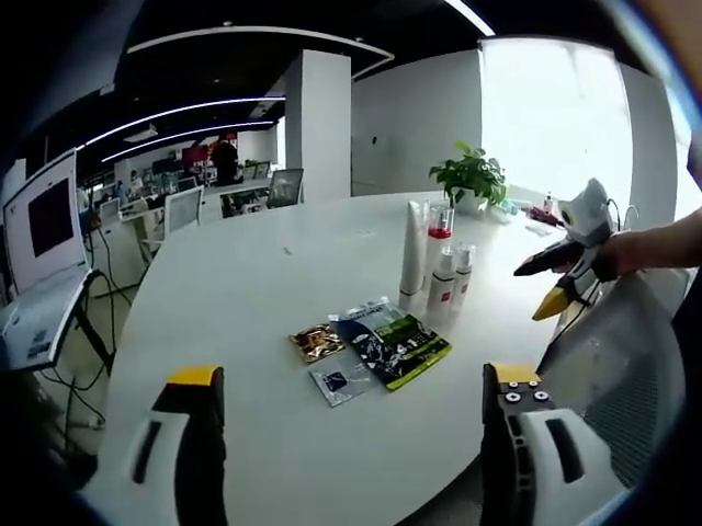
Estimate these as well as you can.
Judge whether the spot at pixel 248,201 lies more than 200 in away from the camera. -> no
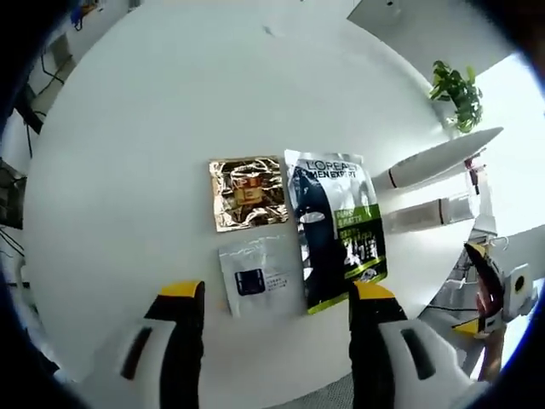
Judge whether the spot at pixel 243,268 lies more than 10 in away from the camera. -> no
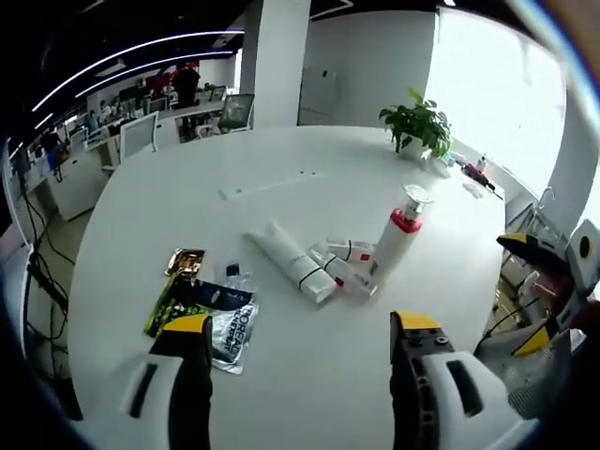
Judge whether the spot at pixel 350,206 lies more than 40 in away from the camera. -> no
